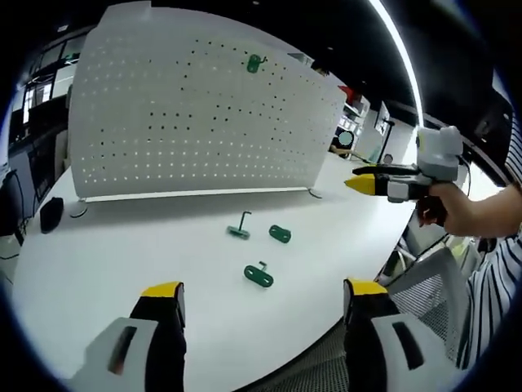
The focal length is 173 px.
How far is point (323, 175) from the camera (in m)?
0.858
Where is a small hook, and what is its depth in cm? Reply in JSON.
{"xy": [259, 275], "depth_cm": 22.8}
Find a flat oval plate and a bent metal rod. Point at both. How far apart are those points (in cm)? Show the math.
Flat oval plate: at (280, 234), depth ≈ 32.7 cm
Bent metal rod: at (240, 228), depth ≈ 31.4 cm
Offset in the image plane ≈ 7.6 cm
Depth offset = 32.7 − 31.4 = 1.3 cm
Total distance = √(offset in the image plane² + depth offset²) = √(7.6² + 1.3²) = 7.7 cm
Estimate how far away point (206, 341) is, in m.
0.138
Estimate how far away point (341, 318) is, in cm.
20.4
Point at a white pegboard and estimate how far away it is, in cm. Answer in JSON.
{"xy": [204, 114], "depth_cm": 29.6}
